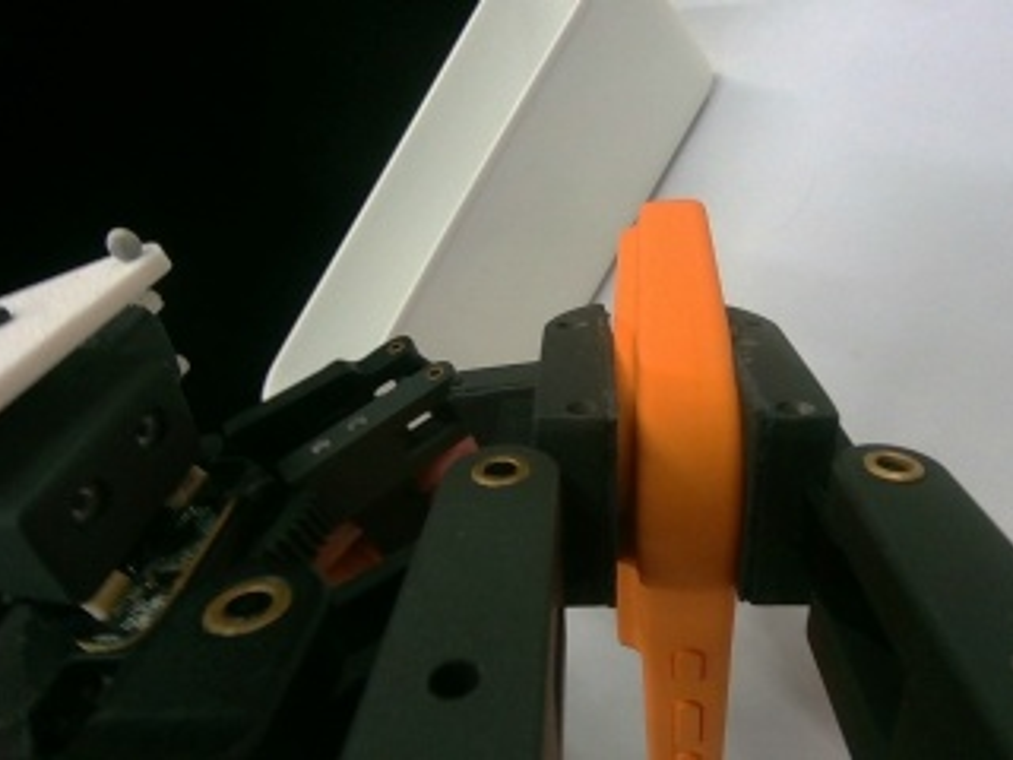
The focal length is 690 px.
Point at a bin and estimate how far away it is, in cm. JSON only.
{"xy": [523, 175], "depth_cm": 30.7}
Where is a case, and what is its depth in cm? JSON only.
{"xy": [666, 299], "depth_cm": 9.1}
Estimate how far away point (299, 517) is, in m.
0.157
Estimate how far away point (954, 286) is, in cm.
23.9
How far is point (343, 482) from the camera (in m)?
0.165
